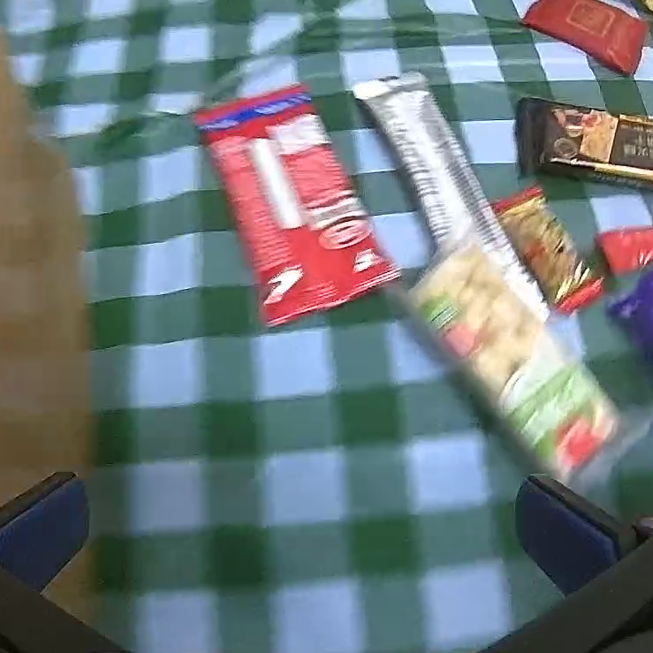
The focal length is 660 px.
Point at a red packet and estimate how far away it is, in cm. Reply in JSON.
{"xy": [303, 225], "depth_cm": 31.3}
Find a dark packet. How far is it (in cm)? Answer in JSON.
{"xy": [582, 142], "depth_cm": 31.7}
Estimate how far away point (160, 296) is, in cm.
31.0
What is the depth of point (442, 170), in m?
0.315
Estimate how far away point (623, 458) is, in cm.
25.9
